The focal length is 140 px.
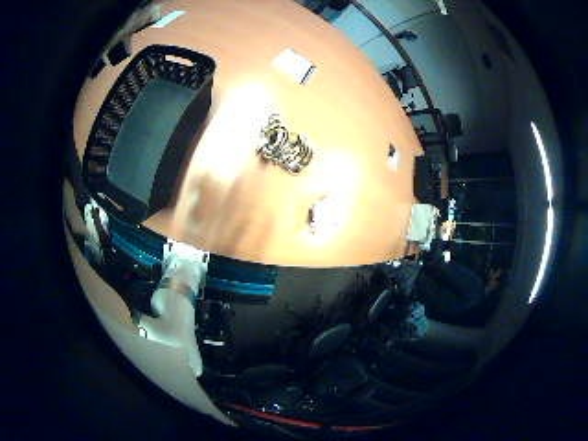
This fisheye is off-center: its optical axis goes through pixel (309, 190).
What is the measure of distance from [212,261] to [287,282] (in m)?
1.140

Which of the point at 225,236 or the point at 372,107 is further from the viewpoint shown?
the point at 372,107

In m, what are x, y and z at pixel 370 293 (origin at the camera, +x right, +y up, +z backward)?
(1.081, -1.888, -1.892)

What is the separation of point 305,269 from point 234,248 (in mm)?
1228

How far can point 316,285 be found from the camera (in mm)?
1392

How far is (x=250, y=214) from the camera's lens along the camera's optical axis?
362mm

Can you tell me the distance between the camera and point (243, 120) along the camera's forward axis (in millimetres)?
348

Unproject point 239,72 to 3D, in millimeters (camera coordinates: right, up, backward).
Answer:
(-228, 375, -328)

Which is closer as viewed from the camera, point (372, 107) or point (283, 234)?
point (283, 234)

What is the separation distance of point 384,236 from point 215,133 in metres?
0.987

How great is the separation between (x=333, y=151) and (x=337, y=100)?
0.260m

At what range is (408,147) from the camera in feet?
3.457

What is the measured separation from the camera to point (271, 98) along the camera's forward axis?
1.284 feet

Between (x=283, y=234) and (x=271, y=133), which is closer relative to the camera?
(x=271, y=133)

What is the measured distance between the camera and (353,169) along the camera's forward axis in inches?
23.40

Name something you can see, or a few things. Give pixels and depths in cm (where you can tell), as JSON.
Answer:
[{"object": "black mesh container", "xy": [157, 120]}, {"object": "white card", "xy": [294, 67], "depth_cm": 43.7}, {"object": "black-and-white striped toy", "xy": [285, 144], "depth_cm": 34.2}, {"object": "small white toy", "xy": [322, 217], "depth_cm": 41.5}, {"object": "orange table", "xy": [221, 184], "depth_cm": 32.1}]

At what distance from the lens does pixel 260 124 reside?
1.232ft

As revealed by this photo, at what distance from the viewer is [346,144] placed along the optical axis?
0.572 meters
